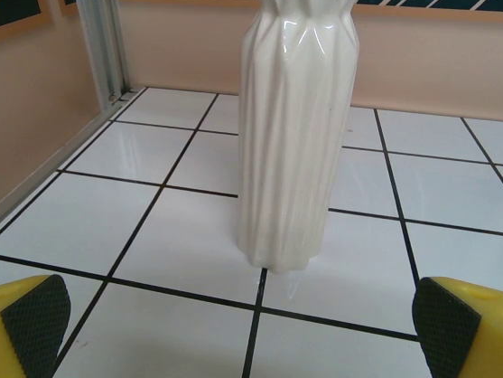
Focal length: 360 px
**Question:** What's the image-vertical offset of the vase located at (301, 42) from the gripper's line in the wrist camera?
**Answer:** Up 2.0in

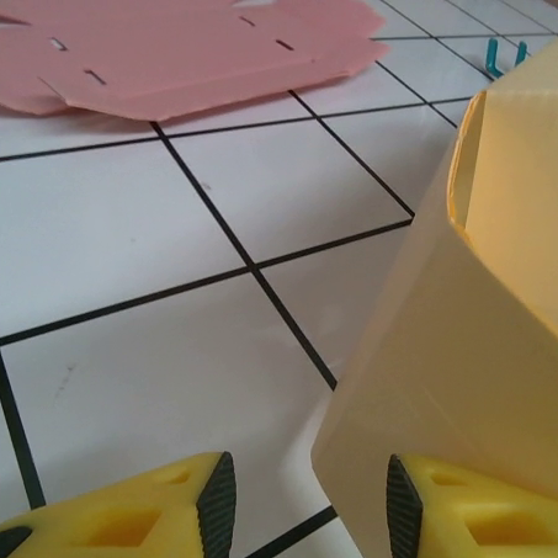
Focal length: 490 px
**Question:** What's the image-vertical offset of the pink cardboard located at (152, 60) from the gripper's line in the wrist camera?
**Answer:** Up 2.8in

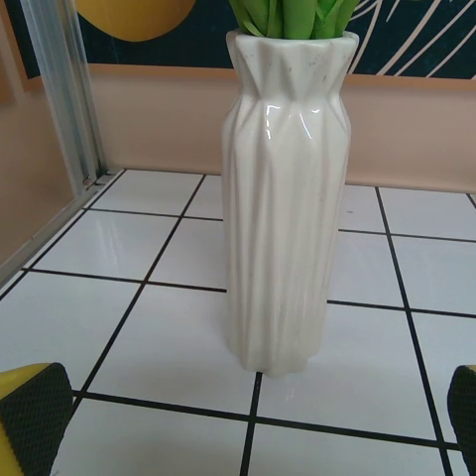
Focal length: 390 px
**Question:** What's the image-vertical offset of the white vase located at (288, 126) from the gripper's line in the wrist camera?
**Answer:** Up 1.7in

